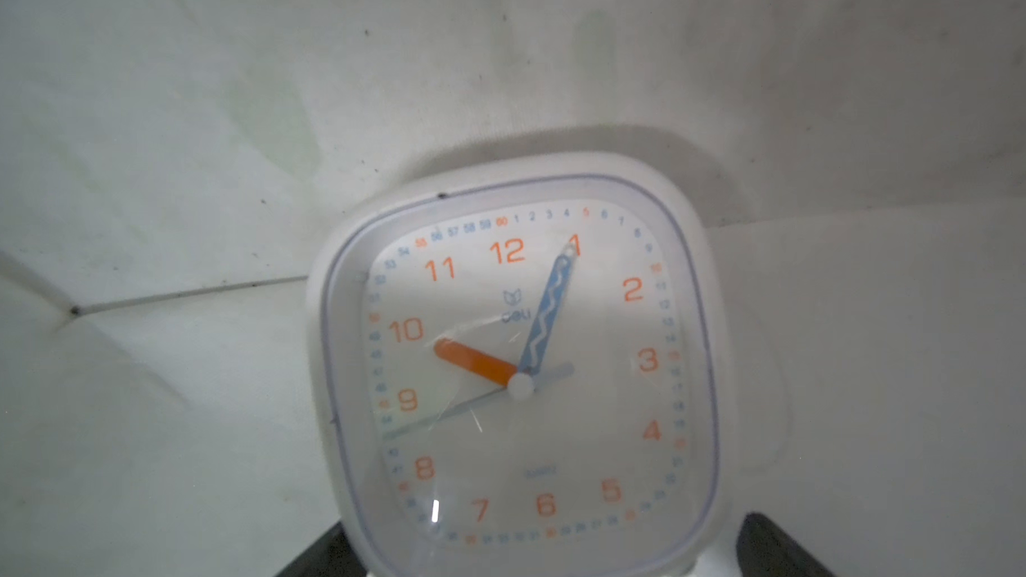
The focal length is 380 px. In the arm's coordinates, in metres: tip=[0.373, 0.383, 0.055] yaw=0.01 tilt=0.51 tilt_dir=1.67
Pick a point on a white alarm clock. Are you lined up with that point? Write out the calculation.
White alarm clock: at (517, 322)
Spot straight below the gripper: (550, 483)
Error right in the picture: about -0.007 m
Error up in the picture: about 0.050 m
Picture right, in the arm's axes = (cos(yaw), sin(yaw)) = (cos(0.01), sin(0.01)) = (1.000, 0.010)
Picture up, in the arm's axes = (-sin(yaw), cos(yaw)) = (-0.010, 1.000)
Move = error right * picture right + error up * picture up = -0.007 * (1.000, 0.010) + 0.050 * (-0.010, 1.000) = (-0.007, 0.050) m
New position = tip + move = (0.373, 0.383) + (-0.007, 0.050) = (0.366, 0.433) m
Length of the move = sqrt((-0.007)^2 + 0.050^2) = 0.050 m
Lined up (within 0.02 m)? 0.050 >= 0.02, so no
